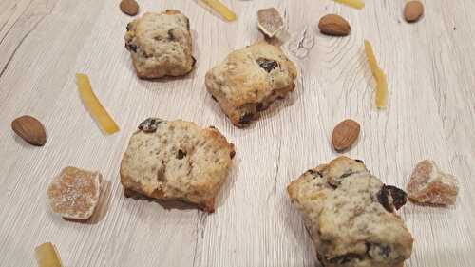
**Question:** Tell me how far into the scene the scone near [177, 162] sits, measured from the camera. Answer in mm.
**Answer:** 395 mm or so.

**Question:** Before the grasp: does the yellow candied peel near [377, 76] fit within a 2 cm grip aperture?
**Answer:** Yes

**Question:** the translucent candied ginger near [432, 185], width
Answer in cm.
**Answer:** I'd estimate 2.8 cm.

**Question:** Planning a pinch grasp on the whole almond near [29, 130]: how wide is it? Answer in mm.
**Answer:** Roughly 14 mm.

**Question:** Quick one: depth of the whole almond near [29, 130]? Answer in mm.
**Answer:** 418 mm, roughly.

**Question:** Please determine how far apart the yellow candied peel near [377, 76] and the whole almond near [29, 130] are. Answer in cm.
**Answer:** Approximately 22.2 cm.

